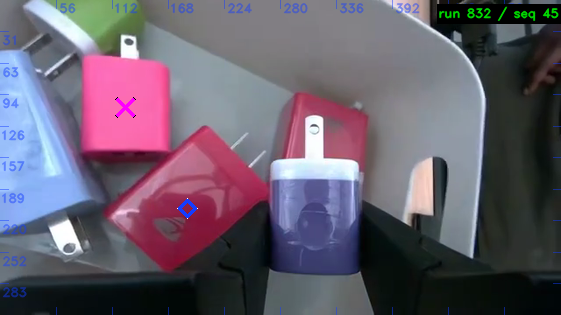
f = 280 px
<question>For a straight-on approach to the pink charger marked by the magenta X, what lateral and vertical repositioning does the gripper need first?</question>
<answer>left by 7.2 cm, up by 3.7 cm</answer>
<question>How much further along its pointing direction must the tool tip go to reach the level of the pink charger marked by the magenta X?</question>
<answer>1.4 cm</answer>
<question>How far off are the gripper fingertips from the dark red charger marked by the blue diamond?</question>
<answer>4.8 cm</answer>
